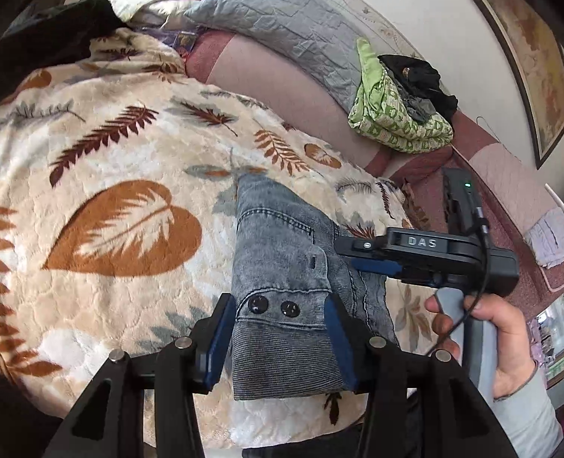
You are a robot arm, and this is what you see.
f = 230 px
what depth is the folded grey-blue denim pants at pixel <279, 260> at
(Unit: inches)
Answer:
7.4 inches
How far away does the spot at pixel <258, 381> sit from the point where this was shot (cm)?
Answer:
11.8 centimeters
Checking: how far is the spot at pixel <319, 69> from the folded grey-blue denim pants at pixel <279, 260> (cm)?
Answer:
64.5 centimeters
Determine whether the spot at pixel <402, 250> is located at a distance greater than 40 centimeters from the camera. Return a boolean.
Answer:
false
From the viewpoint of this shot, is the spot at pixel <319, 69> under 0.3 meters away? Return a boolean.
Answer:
false
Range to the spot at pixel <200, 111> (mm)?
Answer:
386 millimeters
